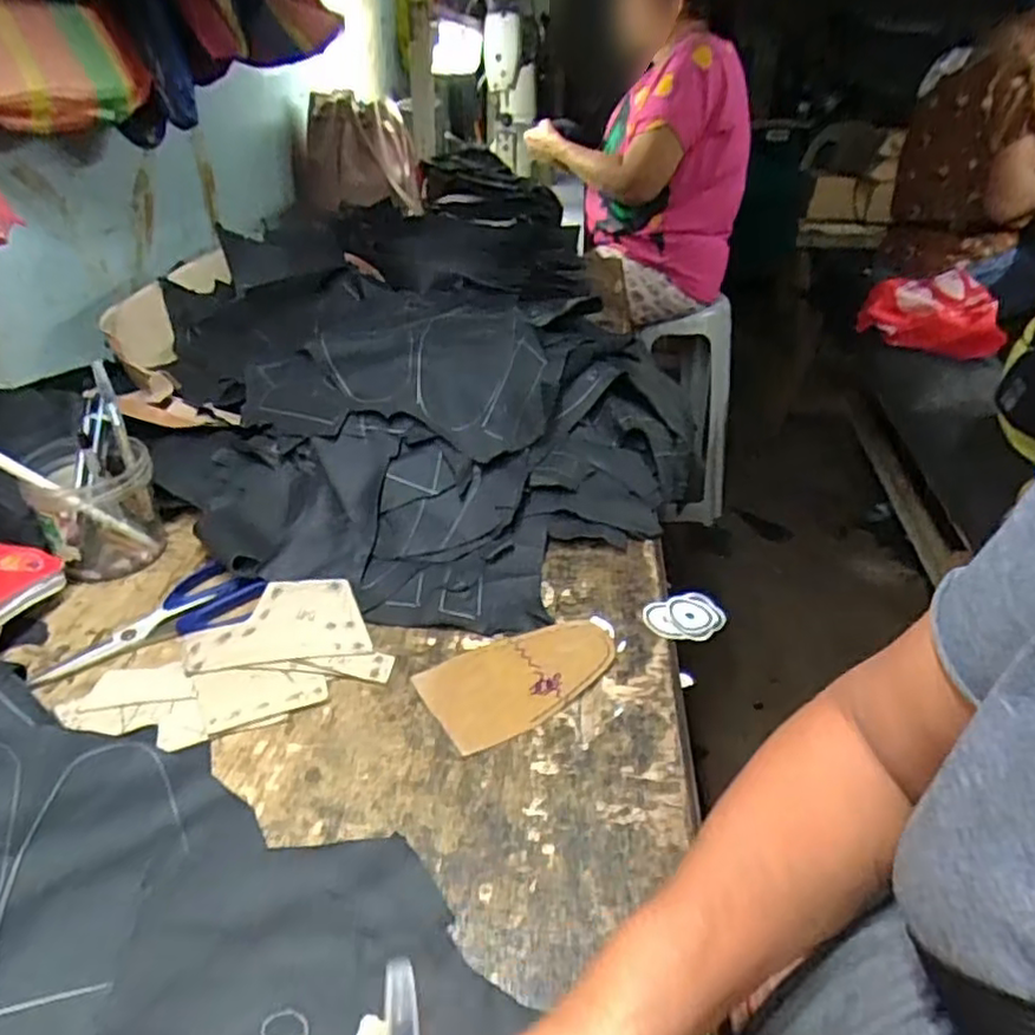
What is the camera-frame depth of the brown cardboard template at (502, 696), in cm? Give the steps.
Edges: (435, 719), (613, 635)
True size parallel to the image plane ≈ 13.6 cm
Size in pixels = √((613 − 435)² + (719 − 635)²) = 197 px
Focal length ≈ 740 px
Distance from the camera = focal length × true size ÷ size in pixels = 740 × 13.6 ÷ 197 = 51.1 cm
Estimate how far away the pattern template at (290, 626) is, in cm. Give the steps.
Edges: (183, 656), (368, 633)
True size parallel to the image plane ≈ 13.6 cm
Size in pixels = √((368 − 183)² + (656 − 633)²) = 186 px
Distance from the camera = focal length × true size ÷ size in pixels = 740 × 13.6 ÷ 186 = 54.1 cm
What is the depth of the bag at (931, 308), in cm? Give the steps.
Edges: (858, 312), (1006, 343)
True size parallel to the image plane ≈ 33.0 cm
Size in pixels = √((1006 − 858)² + (343 − 312)²) = 151 px
Distance from the camera = focal length × true size ÷ size in pixels = 740 × 33.0 ÷ 151 = 161.7 cm
